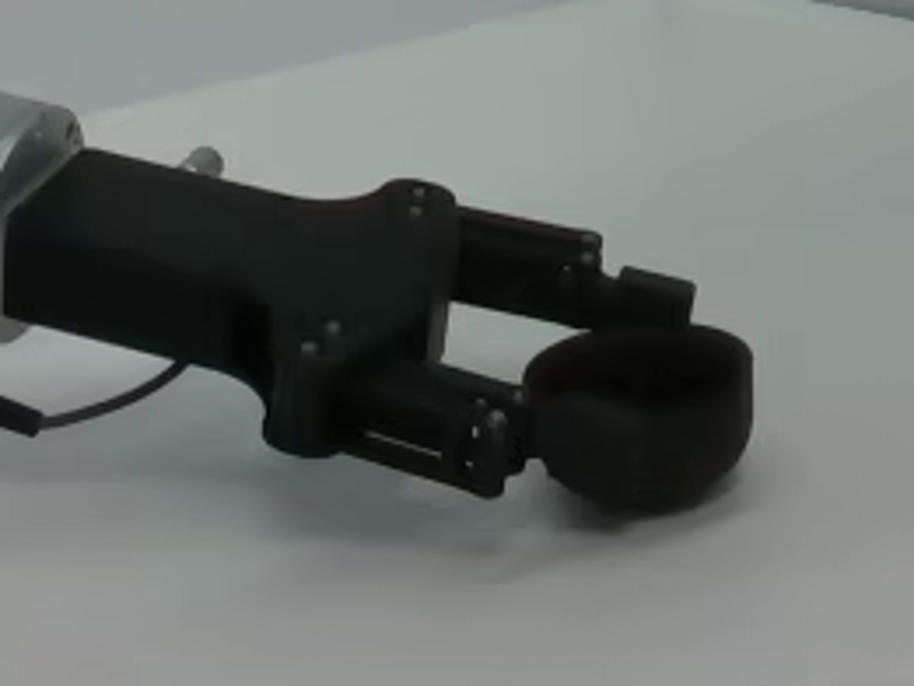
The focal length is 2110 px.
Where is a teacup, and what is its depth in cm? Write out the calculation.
Location: (642, 411)
Endpoints: (529, 426), (752, 415)
Span in pixels = √((752 - 529)² + (426 - 415)²) = 223 px
Physical span ≈ 5.0 cm
Depth = focal length · physical span / span in pixels = 2110 · 5.0 / 223 = 47.3 cm
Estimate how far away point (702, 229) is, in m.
0.65
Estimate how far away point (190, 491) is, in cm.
50.5
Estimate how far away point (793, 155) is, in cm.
71.8
